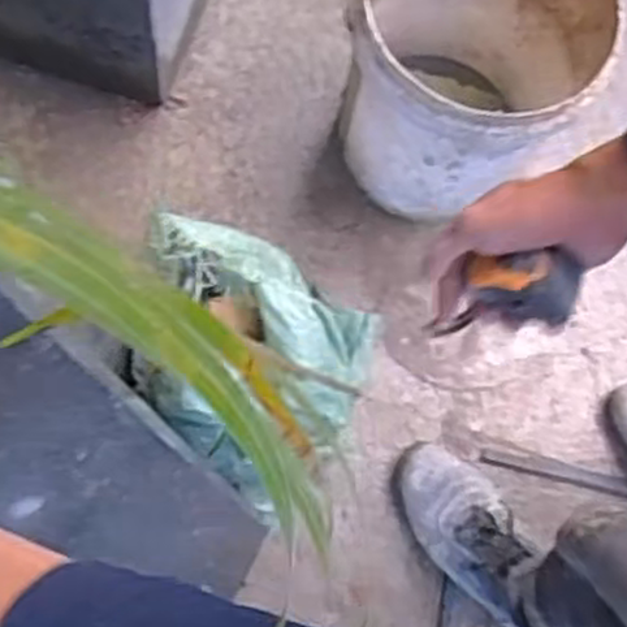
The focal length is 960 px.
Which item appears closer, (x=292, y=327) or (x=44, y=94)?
(x=292, y=327)

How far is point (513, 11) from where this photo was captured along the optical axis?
137.3 centimetres

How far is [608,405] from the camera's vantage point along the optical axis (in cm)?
142.3

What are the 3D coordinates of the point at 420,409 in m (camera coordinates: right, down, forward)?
(0.151, 0.134, 1.369)

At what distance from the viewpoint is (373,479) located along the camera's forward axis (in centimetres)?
131.9

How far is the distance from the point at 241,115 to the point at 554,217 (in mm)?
960

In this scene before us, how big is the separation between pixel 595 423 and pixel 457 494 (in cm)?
26.8

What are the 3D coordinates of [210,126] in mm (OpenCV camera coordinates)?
(-161, -290, 1473)

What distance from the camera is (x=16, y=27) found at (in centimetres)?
135.0

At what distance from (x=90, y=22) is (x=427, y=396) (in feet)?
2.287

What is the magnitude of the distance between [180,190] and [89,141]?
0.519 ft

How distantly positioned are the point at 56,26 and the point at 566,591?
0.966m

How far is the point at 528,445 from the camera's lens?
1.376 m

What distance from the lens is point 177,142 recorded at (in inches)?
57.39

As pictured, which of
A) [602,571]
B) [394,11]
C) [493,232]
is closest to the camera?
[493,232]

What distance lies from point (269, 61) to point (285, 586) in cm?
79.8

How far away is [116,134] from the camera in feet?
4.745

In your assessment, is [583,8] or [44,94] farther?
[44,94]

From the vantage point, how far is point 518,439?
137.7cm

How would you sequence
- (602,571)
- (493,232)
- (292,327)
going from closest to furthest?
1. (493,232)
2. (602,571)
3. (292,327)

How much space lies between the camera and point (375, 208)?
4.804 ft

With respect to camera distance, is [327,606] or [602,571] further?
[327,606]

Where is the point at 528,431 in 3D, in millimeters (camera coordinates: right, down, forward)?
(306, 166, 1385)
